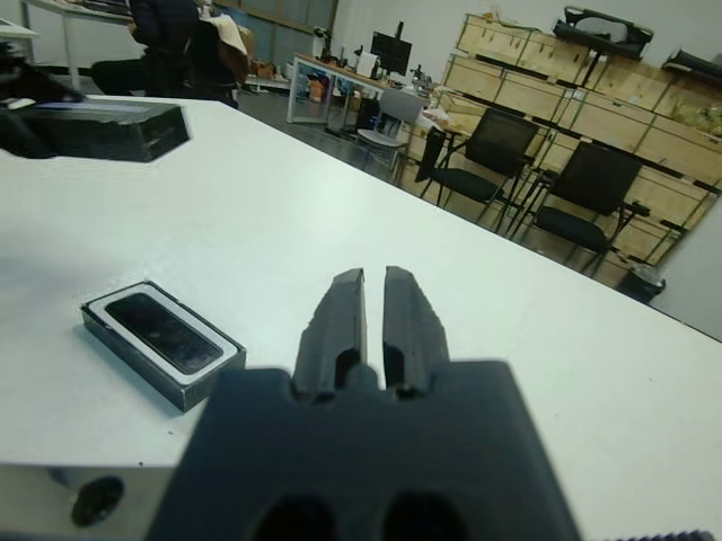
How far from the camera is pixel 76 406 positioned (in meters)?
0.195

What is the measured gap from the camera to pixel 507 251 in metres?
0.583

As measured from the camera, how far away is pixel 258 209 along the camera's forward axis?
45.8cm

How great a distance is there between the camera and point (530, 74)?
2634 millimetres

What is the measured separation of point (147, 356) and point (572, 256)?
277.2 cm

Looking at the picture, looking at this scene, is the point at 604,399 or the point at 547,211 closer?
the point at 604,399

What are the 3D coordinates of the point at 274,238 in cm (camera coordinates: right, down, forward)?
(-11.9, -6.2, 40.7)

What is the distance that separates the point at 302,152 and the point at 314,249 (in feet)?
1.274

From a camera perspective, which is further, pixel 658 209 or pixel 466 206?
pixel 466 206

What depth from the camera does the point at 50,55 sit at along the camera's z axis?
278.5 centimetres

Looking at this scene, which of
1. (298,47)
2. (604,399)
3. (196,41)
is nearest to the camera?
(604,399)

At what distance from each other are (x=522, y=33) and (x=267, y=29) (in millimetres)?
3294

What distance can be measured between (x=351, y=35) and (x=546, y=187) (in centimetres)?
365.3

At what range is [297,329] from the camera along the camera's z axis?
29.5 cm

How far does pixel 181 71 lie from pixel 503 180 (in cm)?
224.1

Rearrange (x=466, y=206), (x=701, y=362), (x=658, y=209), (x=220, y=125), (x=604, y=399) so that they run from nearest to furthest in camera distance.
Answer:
1. (x=604, y=399)
2. (x=701, y=362)
3. (x=220, y=125)
4. (x=658, y=209)
5. (x=466, y=206)

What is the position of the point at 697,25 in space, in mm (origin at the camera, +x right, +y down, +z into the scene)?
(2192, -1781, 2097)

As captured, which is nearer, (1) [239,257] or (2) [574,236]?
(1) [239,257]

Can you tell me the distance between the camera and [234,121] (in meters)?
0.752

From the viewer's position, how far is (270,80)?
4.388m

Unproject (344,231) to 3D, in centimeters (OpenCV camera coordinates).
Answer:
(-3.9, -8.1, 47.2)

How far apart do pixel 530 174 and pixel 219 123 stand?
2384mm

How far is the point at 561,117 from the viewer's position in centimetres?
237.9
